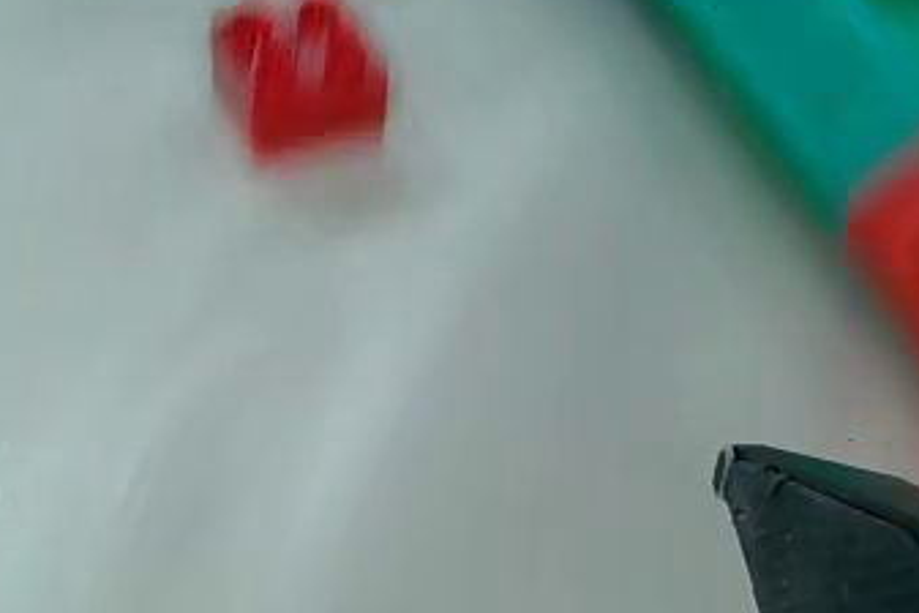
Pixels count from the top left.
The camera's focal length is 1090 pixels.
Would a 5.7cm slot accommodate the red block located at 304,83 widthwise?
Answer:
yes
